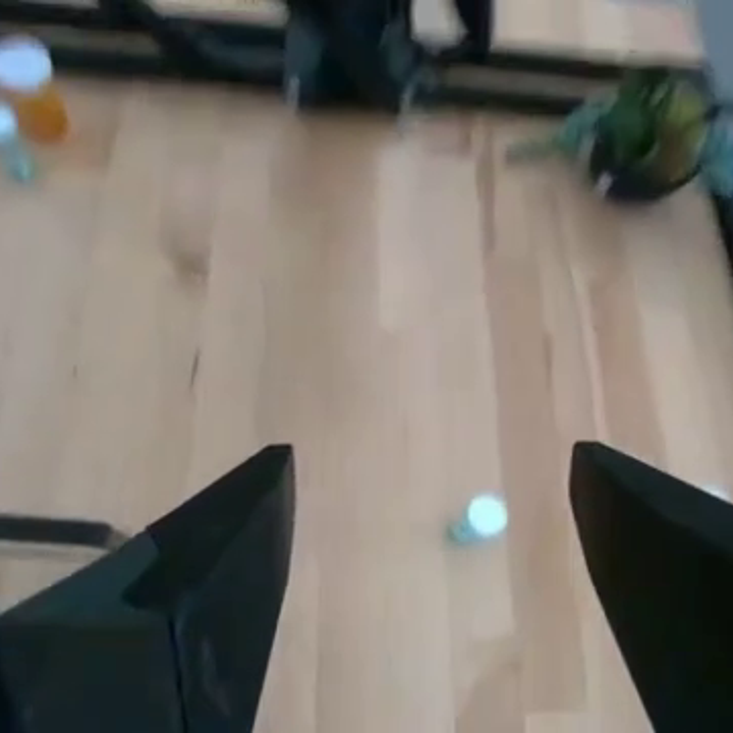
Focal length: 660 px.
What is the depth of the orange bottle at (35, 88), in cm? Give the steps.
Actual size ≈ 3.8 cm
Edges: (7, 96), (54, 83)
Apparent size = √((54 - 7)² + (96 - 83)²) = 49 px
Distance = focal length · actual size / apparent size = 660 · 3.8 / 49 = 51.2 cm
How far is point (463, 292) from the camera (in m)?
0.575
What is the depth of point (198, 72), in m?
0.618
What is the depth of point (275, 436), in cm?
50.2
